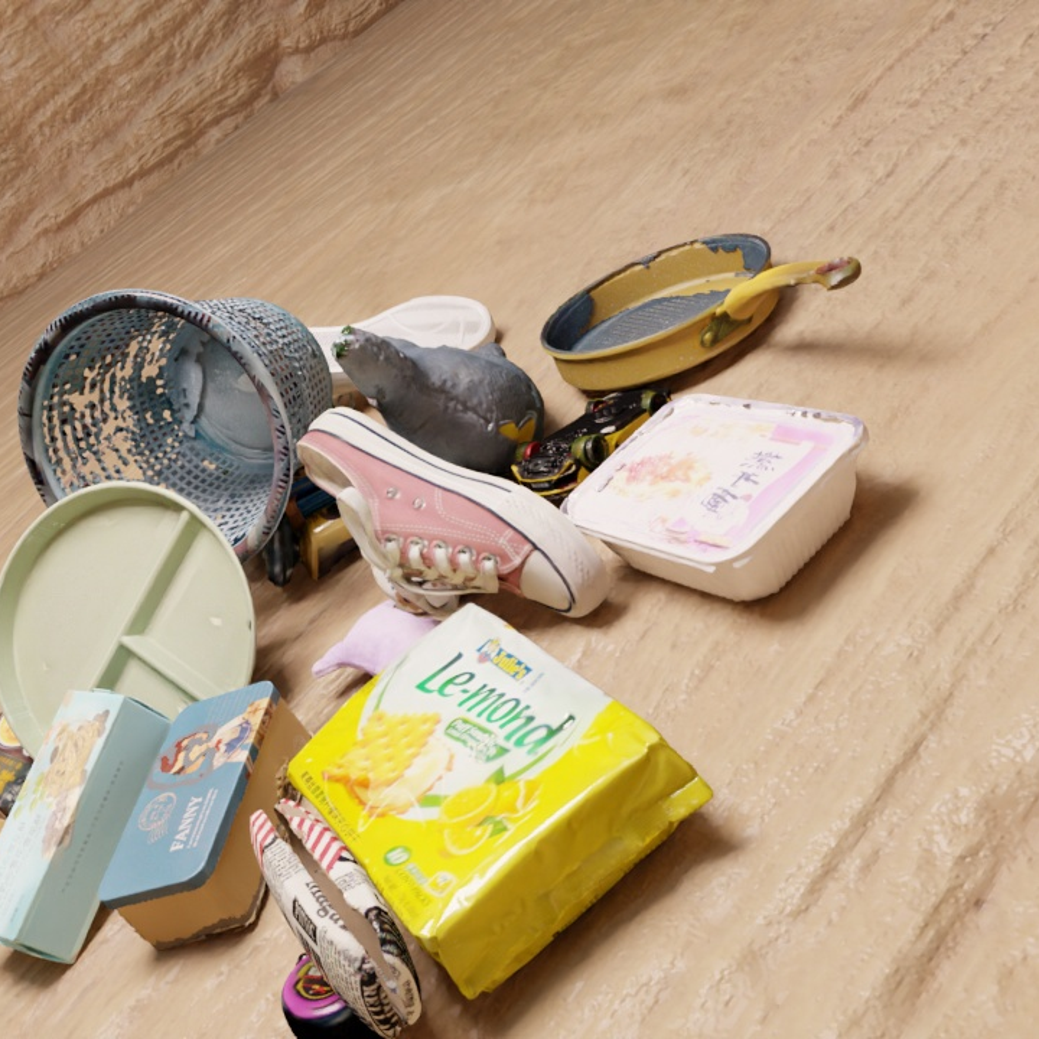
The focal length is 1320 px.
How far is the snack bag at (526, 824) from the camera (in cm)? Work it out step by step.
Opposite edges: (403, 926), (639, 716)
Physical size ≈ 17.4 cm
Size in the image = √((639 − 403)² + (926 − 716)²) = 316 px
Depth = focal length × physical size ÷ size in the image = 1320 × 17.4 ÷ 316 = 72.7 cm
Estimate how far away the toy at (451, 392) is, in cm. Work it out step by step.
Opposite edges: (334, 358), (545, 411)
Physical size ≈ 16.8 cm
Size in the image = √((545 − 334)² + (411 − 358)²) = 218 px
Depth = focal length × physical size ÷ size in the image = 1320 × 16.8 ÷ 218 = 101.7 cm
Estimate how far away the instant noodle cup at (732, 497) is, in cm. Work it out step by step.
Opposite edges: (563, 503), (852, 501)
Physical size ≈ 18.1 cm
Size in the image = √((852 − 563)² + (503 − 501)²) = 289 px
Depth = focal length × physical size ÷ size in the image = 1320 × 18.1 ÷ 289 = 82.7 cm
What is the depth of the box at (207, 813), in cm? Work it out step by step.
Opposite edges: (267, 680), (157, 948)
Physical size ≈ 18.4 cm
Size in the image = √((267 − 157)² + (948 − 680)²) = 290 px
Depth = focal length × physical size ÷ size in the image = 1320 × 18.4 ÷ 290 = 83.8 cm
